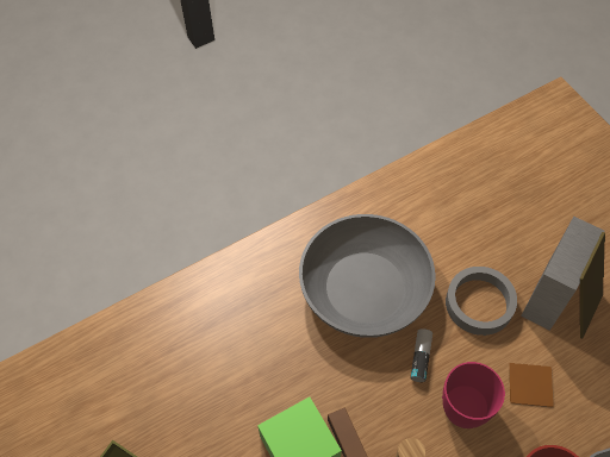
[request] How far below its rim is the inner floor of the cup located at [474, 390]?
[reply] 7 cm.
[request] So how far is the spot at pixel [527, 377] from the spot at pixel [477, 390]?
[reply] 7 cm.
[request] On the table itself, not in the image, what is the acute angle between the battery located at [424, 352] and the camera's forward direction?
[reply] 13 degrees.
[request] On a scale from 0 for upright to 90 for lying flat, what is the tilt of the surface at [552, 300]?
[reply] 0 degrees.
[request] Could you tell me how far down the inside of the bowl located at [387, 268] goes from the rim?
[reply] 5 cm.
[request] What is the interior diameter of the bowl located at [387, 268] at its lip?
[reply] 18 cm.
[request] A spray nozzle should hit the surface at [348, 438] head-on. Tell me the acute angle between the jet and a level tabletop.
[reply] 90 degrees.
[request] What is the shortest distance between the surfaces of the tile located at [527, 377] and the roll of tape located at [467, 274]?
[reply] 5 cm.
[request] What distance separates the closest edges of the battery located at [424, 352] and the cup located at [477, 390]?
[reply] 3 cm.
